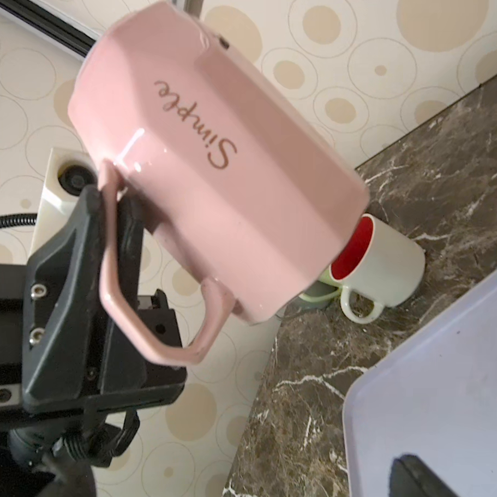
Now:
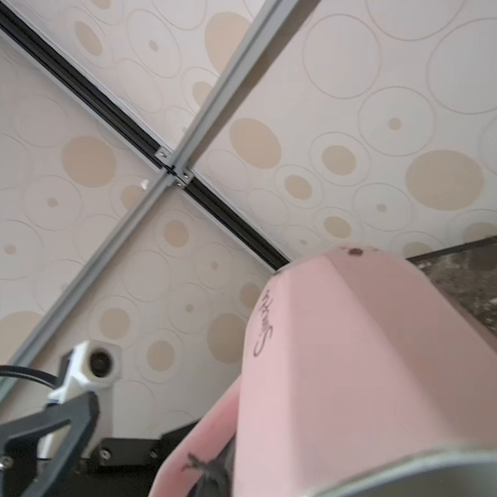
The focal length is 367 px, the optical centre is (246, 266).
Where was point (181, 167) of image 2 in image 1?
hidden
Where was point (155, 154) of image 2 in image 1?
hidden
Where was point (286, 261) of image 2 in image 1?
hidden
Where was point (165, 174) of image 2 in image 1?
hidden
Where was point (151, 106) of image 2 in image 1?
hidden
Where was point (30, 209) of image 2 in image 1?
[36, 162]
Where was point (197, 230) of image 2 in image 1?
hidden
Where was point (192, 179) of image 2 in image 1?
hidden
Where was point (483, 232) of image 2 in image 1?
out of view
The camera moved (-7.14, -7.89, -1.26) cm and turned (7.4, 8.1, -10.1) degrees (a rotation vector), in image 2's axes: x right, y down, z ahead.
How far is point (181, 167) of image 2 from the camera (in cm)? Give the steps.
Same point in image 1: hidden, so can't triangulate
Depth ≈ 77.4 cm
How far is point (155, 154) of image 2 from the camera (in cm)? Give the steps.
Same point in image 1: hidden, so can't triangulate
Depth ≈ 77.4 cm
